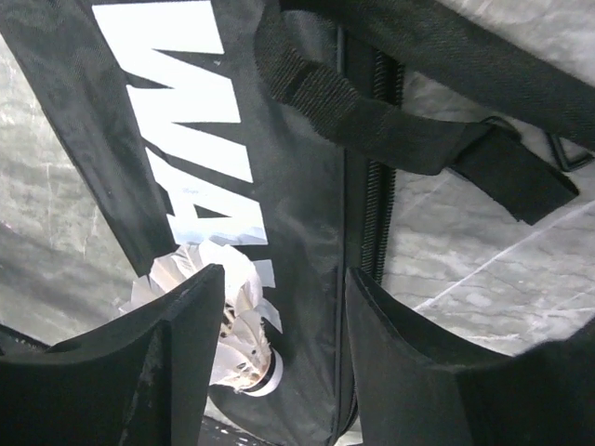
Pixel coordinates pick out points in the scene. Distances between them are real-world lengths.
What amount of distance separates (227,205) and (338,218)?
50mm

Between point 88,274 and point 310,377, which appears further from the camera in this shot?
point 88,274

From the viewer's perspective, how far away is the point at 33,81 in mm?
169

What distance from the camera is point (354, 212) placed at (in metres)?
0.156

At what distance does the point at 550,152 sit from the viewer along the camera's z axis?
13.2 cm

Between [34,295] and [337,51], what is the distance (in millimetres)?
280

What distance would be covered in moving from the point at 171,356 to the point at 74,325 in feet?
0.823

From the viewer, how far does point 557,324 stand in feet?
0.559

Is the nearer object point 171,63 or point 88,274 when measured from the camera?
point 171,63

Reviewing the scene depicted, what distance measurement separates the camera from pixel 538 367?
3.4 centimetres

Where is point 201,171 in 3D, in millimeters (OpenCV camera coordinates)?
(-41, -22, 172)

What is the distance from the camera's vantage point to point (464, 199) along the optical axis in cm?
15.1

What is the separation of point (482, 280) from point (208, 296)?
11.4 centimetres

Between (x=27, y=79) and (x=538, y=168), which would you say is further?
(x=27, y=79)

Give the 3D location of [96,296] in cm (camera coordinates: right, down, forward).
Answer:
(-13.2, 4.8, 26.4)

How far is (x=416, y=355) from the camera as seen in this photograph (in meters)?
0.066

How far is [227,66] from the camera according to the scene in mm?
144

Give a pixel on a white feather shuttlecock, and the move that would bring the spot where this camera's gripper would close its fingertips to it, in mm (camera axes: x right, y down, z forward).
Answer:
(245, 335), offset (-18, 33, 34)
